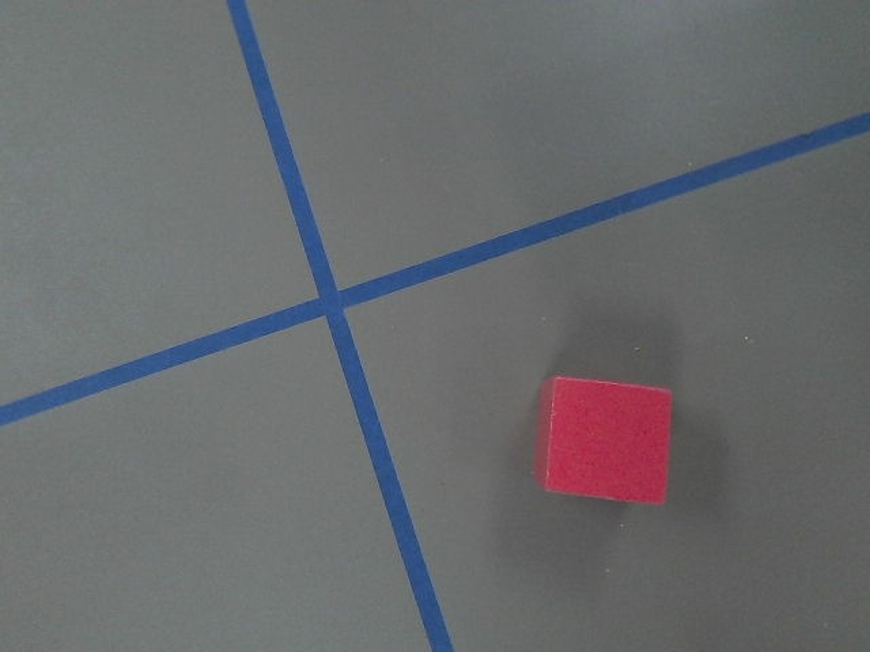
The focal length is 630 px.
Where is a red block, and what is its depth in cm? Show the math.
Position in the image: (602, 431)
Edges: (597, 496), (609, 381)
Apparent size = sqrt((609 - 597)^2 + (496 - 381)^2) = 116 px
True size ≈ 5.0 cm
Distance = focal length * true size / apparent size = 630 * 5.0 / 116 = 27.2 cm
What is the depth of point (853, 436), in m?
0.32
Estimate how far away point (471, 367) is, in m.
0.33
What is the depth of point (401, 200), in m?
0.34
